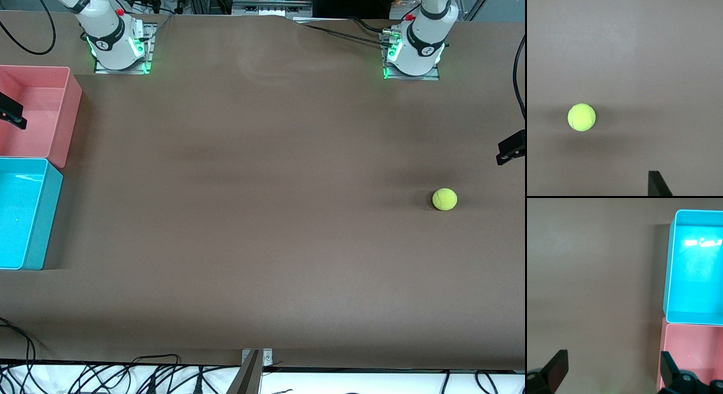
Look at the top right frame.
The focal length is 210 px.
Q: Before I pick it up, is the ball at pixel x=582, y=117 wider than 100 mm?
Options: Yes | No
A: No
